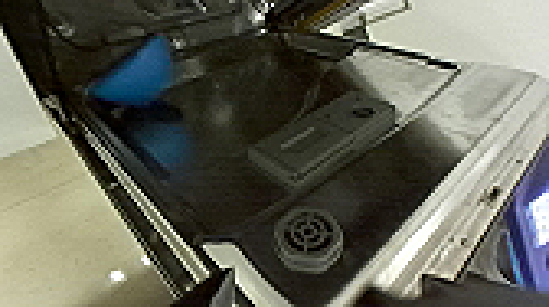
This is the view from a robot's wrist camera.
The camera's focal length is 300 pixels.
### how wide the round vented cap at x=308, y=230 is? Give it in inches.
My estimate is 1.8 inches.

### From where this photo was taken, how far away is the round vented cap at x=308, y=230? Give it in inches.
About 8.4 inches.

